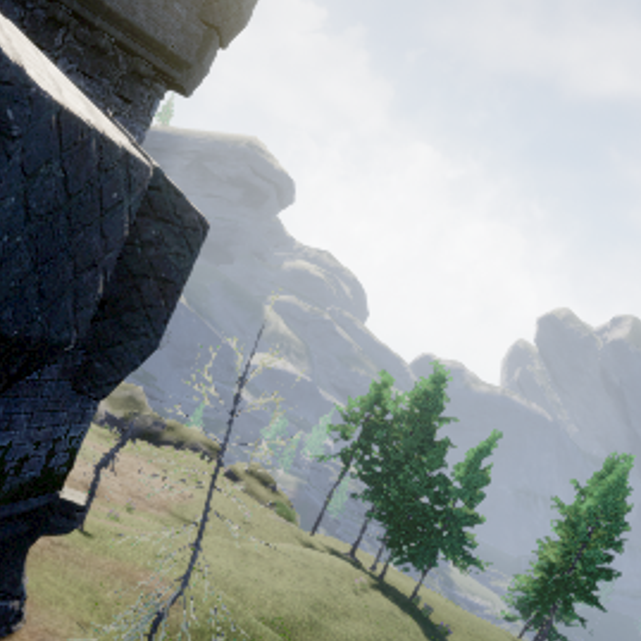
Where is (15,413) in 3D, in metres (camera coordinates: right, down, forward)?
(-2.49, 0.76, 5.93)

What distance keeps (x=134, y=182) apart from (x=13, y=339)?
1249mm

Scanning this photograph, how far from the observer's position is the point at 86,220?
4.38m

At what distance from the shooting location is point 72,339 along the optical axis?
479 cm

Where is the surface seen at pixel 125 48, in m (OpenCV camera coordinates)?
(-4.04, -5.46, 15.43)

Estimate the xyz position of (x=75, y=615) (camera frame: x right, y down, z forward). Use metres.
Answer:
(-6.09, 7.28, 17.87)

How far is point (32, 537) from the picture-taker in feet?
23.5

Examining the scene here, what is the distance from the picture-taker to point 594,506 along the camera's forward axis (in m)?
43.1

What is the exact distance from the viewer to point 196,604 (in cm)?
2154

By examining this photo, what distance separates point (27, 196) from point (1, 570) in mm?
4832

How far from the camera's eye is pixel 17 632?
52.4ft

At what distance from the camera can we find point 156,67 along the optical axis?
15.9m

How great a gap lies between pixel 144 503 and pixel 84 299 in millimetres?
37275

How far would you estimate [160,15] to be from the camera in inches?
611

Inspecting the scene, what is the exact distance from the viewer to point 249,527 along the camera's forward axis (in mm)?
44458
